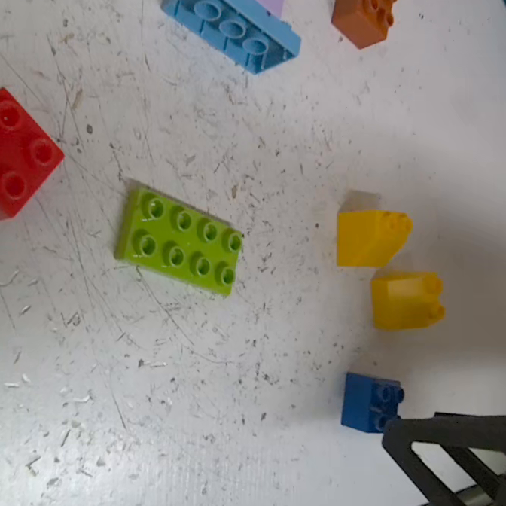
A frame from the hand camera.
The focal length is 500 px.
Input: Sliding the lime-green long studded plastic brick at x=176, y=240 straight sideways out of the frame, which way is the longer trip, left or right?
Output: Right.
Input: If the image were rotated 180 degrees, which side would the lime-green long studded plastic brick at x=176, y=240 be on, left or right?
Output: Right.
